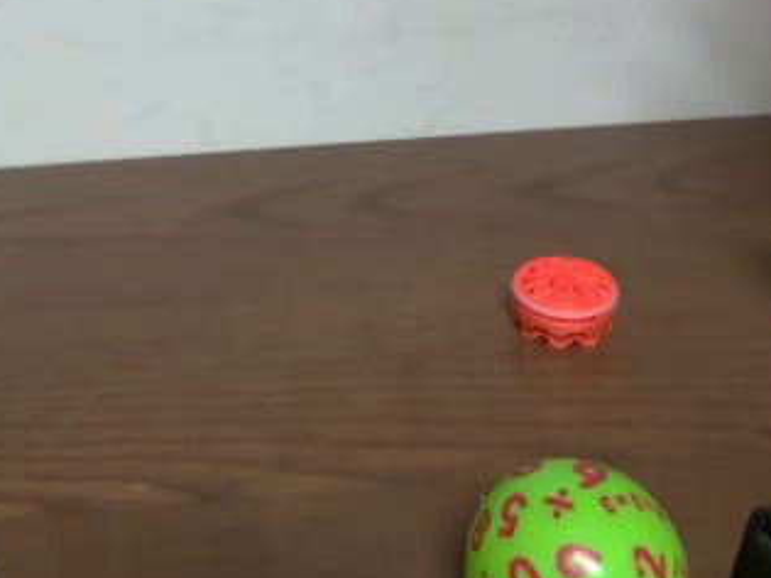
Of the orange disc at (564,287) and the green ball at (573,540), the camera is closer to the green ball.
The real-world width of the orange disc at (564,287) is close to 4.8 cm.
